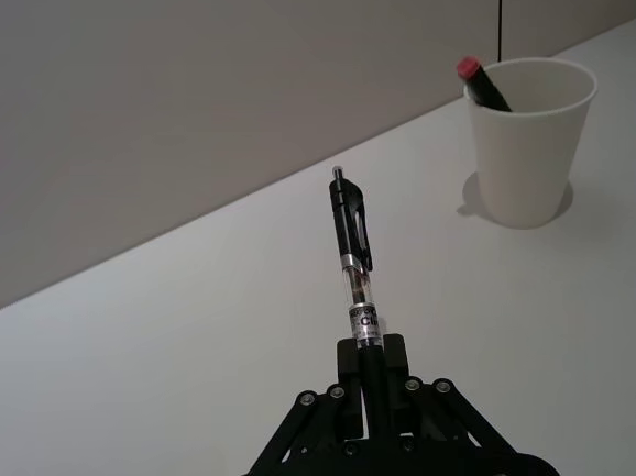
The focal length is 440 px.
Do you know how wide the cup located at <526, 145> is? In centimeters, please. 7.7
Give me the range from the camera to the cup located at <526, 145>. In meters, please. 0.297
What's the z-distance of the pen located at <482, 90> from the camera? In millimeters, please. 286
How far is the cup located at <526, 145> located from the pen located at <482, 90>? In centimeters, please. 5.0
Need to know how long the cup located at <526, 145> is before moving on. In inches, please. 5.0
